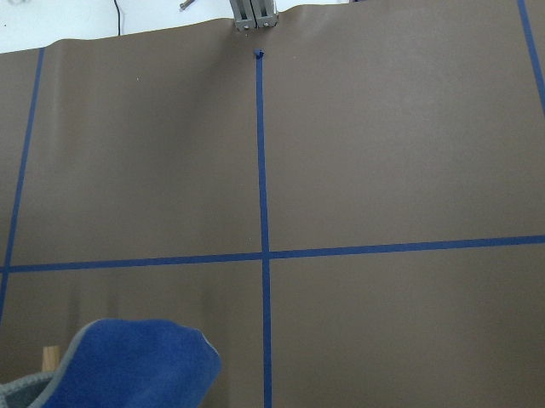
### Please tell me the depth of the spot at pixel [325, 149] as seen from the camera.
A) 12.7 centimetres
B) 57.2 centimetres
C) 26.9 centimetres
B

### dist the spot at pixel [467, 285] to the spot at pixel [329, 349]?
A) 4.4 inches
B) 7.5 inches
B

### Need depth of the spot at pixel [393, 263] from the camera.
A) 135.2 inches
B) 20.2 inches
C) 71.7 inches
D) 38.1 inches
B

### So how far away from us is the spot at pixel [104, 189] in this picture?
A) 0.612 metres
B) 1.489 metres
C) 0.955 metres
A

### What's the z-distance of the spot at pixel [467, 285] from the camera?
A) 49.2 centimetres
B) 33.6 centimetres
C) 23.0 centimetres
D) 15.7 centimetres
A

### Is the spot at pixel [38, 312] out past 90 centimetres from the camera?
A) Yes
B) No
B

